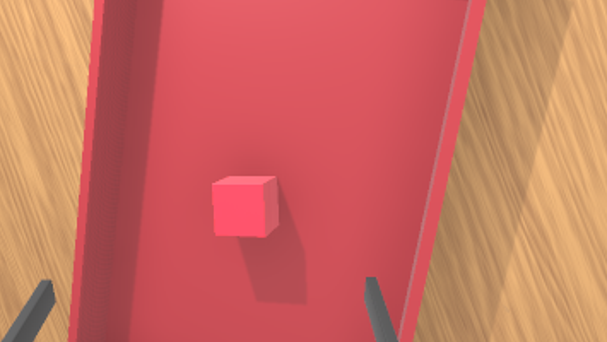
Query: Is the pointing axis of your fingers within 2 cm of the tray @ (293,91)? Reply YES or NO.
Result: NO
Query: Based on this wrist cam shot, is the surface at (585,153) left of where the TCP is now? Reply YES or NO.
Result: NO
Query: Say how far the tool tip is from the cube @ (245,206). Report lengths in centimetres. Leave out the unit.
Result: 10.9
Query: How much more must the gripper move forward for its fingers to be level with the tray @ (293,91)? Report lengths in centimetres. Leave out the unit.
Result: 14.2
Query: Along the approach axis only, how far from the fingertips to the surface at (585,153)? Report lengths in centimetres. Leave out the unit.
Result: 9.6
